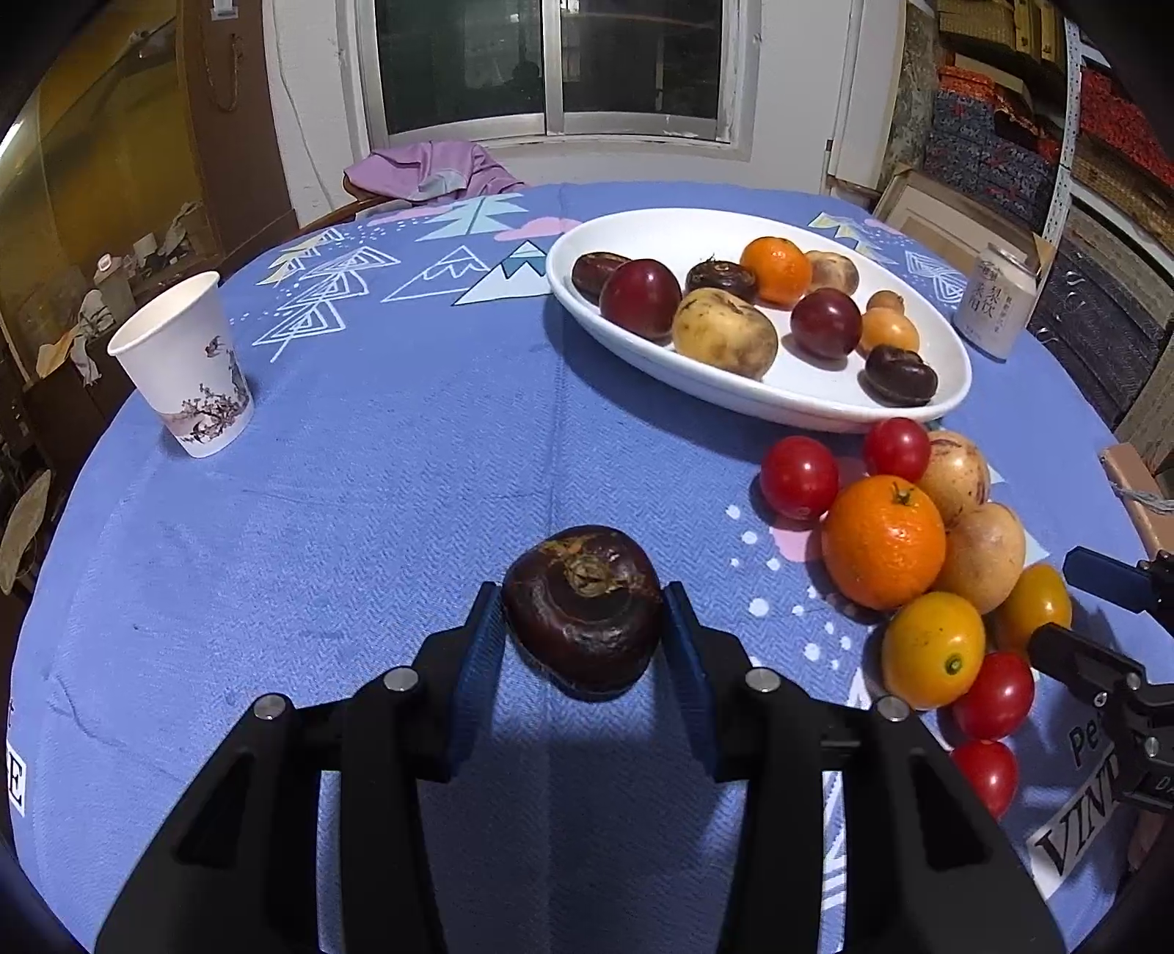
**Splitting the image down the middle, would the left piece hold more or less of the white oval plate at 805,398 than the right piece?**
less

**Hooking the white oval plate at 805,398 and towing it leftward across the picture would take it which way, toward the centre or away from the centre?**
toward the centre

